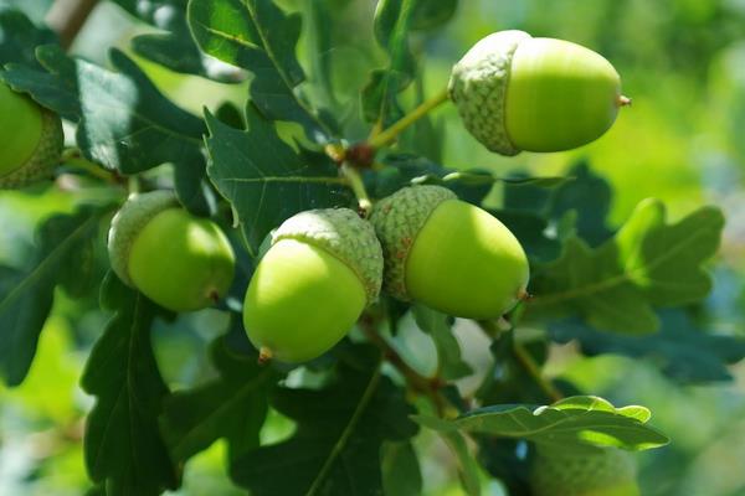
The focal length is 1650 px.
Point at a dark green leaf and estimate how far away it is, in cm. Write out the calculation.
Location: (559, 423)
Endpoints: (415, 418), (666, 438)
Size in pixels = √((666 − 415)² + (438 − 418)²) = 252 px
Real size ≈ 3.7 cm
Depth = focal length × real size / size in pixels = 1650 × 3.7 / 252 = 24.2 cm
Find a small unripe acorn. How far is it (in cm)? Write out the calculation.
Location: (534, 93)
Endpoints: (448, 86), (630, 102)
Size in pixels = √((630 − 448)² + (102 − 86)²) = 183 px
Real size ≈ 2.7 cm
Depth = focal length × real size / size in pixels = 1650 × 2.7 / 183 = 24.3 cm
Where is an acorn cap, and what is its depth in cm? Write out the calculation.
Location: (486, 88)
Endpoints: (483, 144), (489, 35)
Size in pixels = √((489 − 483)² + (144 − 35)²) = 109 px
Real size ≈ 1.7 cm
Depth = focal length × real size / size in pixels = 1650 × 1.7 / 109 = 25.7 cm
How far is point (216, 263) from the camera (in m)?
0.254
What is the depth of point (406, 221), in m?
0.241
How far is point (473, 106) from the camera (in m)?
0.250
